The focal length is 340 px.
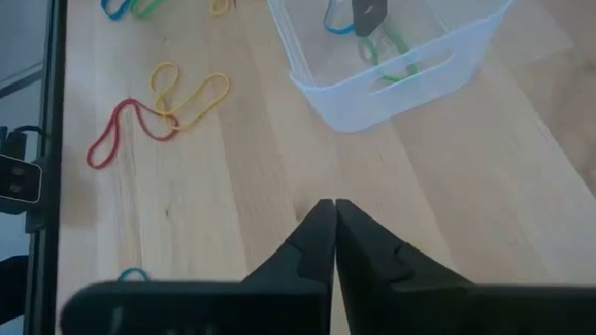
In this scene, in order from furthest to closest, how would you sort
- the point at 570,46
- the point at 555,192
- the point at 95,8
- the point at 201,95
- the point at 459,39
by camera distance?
1. the point at 95,8
2. the point at 201,95
3. the point at 570,46
4. the point at 555,192
5. the point at 459,39

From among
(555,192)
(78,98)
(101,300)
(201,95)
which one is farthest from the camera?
(78,98)

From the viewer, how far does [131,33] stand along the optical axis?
38.5 centimetres

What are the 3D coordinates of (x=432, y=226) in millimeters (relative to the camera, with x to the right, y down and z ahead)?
(91, 40, 225)

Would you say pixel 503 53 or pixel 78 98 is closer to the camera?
pixel 503 53

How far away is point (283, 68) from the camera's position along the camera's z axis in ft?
0.999

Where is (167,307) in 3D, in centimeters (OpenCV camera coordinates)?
(-1.3, 1.4, 3.4)

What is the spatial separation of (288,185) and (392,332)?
207 millimetres

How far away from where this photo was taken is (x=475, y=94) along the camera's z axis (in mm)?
246

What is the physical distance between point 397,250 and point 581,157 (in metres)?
0.216

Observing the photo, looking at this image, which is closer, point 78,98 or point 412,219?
point 412,219

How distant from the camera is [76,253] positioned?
0.303 m

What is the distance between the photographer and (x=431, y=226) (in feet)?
0.739

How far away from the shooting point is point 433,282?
5.9 cm

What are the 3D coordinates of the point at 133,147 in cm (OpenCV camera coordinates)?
(-15.9, -1.9, 32.6)

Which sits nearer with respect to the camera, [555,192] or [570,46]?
[555,192]

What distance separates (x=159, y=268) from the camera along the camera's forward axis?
273 mm

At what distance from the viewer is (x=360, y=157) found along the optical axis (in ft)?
0.839

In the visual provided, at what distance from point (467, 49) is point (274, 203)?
0.169m

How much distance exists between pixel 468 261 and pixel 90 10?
1.648 ft

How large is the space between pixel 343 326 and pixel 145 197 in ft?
0.658

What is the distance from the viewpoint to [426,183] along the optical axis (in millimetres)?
235

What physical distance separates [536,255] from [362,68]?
0.182m
